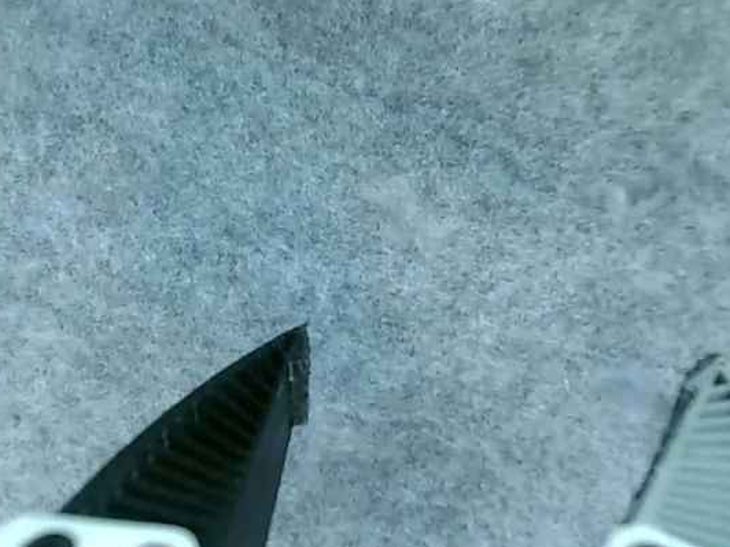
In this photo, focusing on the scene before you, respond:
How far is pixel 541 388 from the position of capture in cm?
16.2

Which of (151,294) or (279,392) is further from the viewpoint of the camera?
(151,294)

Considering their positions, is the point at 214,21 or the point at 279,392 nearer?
the point at 279,392

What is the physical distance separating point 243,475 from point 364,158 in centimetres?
9.1

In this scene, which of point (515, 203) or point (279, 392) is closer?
point (279, 392)

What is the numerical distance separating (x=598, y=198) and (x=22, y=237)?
0.513ft

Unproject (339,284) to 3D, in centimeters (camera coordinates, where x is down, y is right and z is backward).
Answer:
(0.3, -0.7, -16.6)

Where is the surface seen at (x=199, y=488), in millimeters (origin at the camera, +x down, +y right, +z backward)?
(31, -24, -90)

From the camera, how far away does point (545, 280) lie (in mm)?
158

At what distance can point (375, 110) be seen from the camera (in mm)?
158

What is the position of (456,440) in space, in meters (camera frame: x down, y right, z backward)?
(0.044, 0.024, -0.167)

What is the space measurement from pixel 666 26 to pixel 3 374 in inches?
7.87

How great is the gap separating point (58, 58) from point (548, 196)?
0.134m

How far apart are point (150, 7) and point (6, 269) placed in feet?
0.281

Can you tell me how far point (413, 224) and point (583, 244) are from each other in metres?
0.042

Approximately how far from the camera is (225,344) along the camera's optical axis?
173 millimetres

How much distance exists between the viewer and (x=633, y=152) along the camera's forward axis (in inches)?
5.88

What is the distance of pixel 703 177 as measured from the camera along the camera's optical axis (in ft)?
0.482

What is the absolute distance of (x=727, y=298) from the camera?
0.151m

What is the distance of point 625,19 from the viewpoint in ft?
0.475

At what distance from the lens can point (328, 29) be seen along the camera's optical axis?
0.509ft
